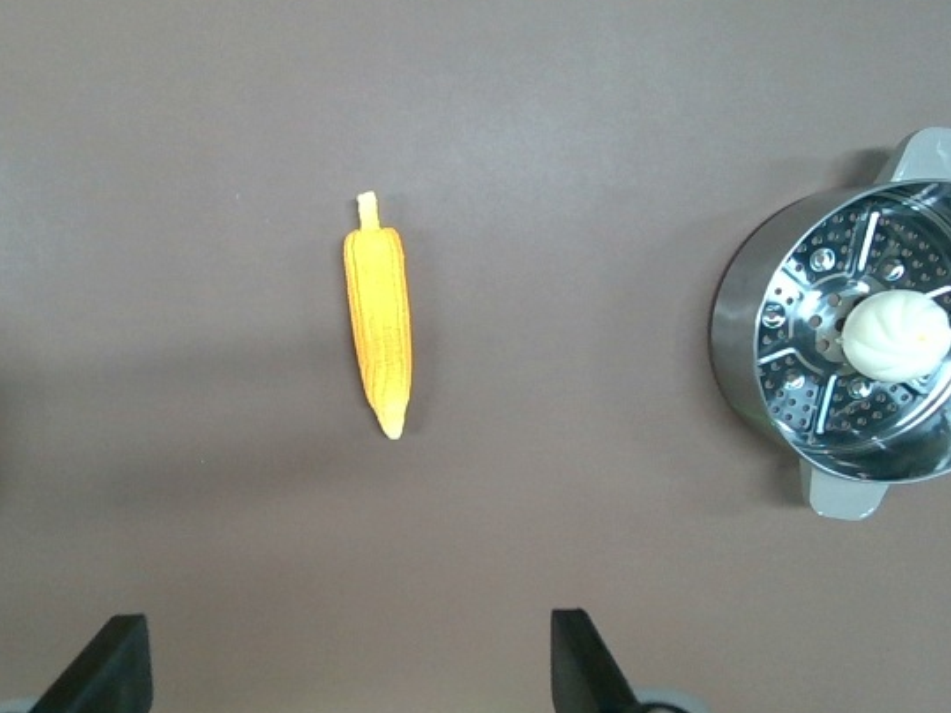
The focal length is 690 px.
Operator: Is the corn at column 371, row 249 less than 100 cm from the gripper's fingertips?
Robot: yes
